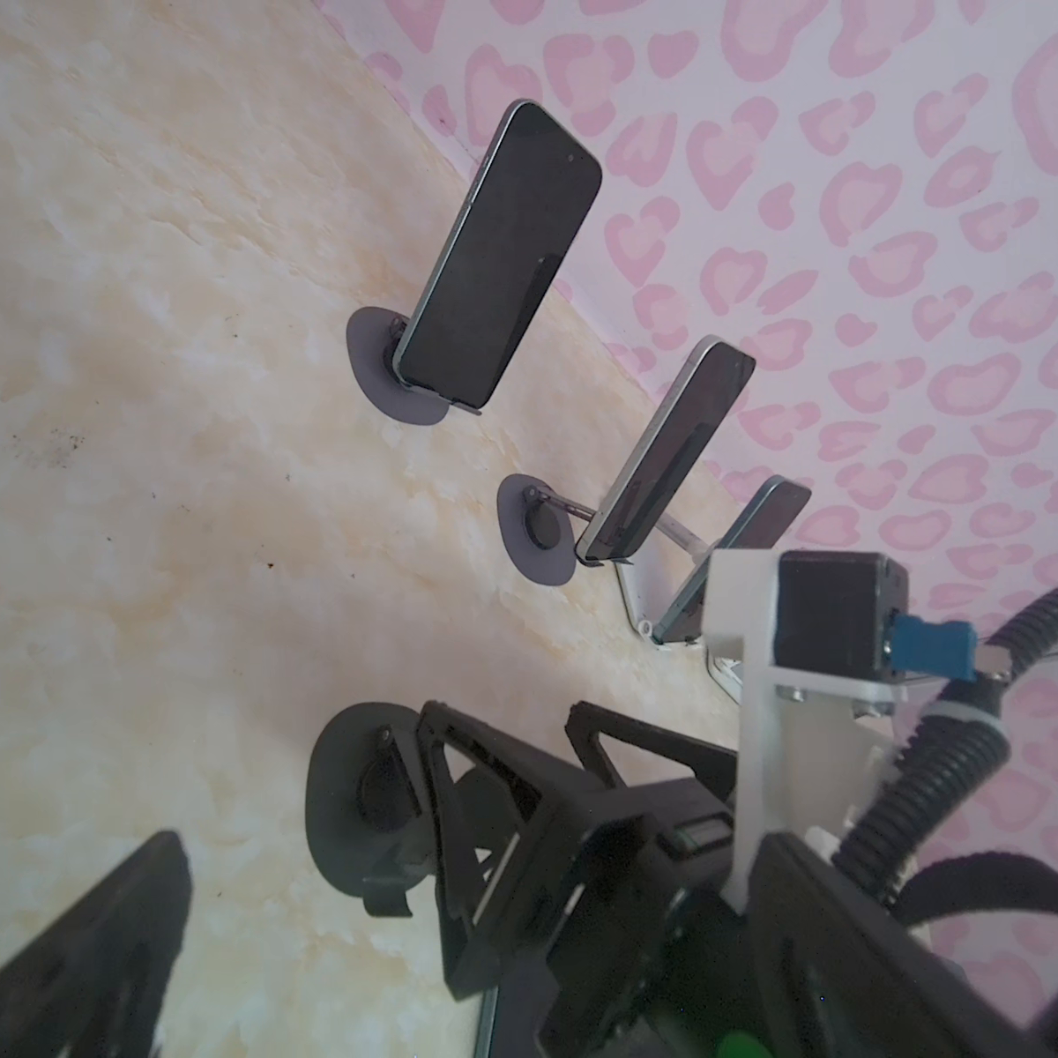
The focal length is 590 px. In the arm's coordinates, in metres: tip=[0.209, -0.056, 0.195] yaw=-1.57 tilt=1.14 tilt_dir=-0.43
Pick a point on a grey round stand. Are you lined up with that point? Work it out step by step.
Grey round stand: pixel (545, 563)
Going straight down, the gripper lands at: (130, 869)
Gap right in the image ≈ 0.234 m
Gap up in the image ≈ 0.186 m
Image right, in the arm's axes = (cos(yaw), sin(yaw)) = (cos(-1.57), sin(-1.57)) = (0.001, -1.000)
Image up, in the arm's axes = (-sin(yaw), cos(yaw)) = (1.000, 0.001)
Move = gap right × image right + gap up × image up = 0.234 × (0.001, -1.000) + 0.186 × (1.000, 0.001) = (0.186, -0.234) m
Target = tip + move = (0.209, -0.056) + (0.186, -0.234) = (0.395, -0.290) m
Distance to move = √(0.186² + (-0.234)²) = 0.299 m
Lined up (within 0.02 m)? 0.299 ≥ 0.02, so no
